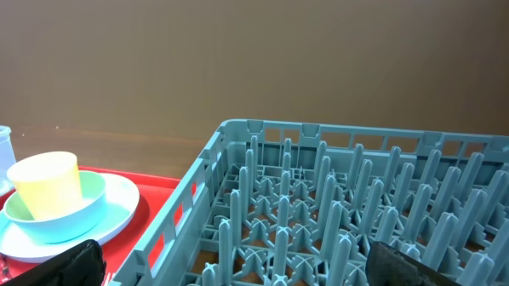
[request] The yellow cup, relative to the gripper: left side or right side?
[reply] left
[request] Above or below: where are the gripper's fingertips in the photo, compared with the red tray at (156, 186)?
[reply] below
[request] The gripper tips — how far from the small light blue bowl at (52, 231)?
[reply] 31.3 cm
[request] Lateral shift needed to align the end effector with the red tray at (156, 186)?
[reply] 13.5 cm left
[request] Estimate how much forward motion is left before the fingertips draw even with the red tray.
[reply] 33.0 cm
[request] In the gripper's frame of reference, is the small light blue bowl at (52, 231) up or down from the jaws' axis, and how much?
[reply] 14.5 cm down
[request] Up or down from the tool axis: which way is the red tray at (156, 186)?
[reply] down
